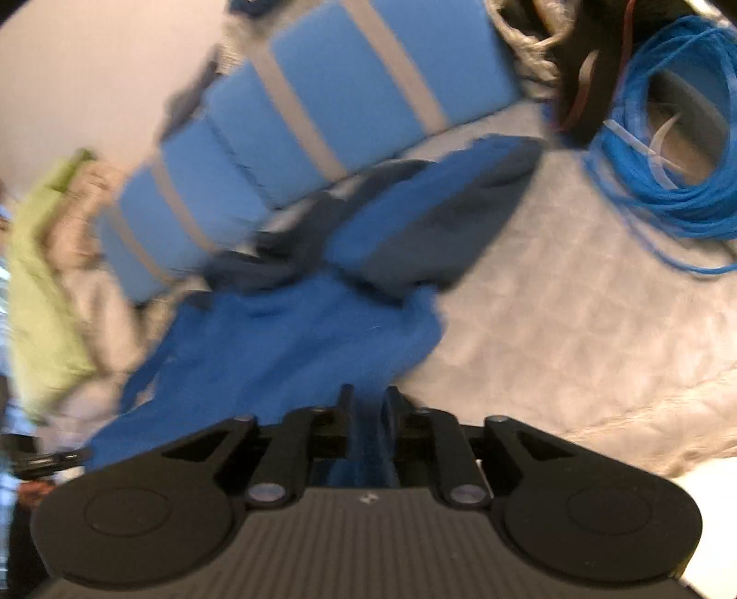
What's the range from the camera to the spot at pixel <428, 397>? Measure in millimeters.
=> 339 mm.
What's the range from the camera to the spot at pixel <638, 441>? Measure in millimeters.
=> 205 mm.
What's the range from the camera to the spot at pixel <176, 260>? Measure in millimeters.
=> 797 mm.
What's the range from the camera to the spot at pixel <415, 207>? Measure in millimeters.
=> 349 mm.
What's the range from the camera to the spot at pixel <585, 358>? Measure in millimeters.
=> 265 mm.
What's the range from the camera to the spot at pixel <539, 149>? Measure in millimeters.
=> 355 mm.
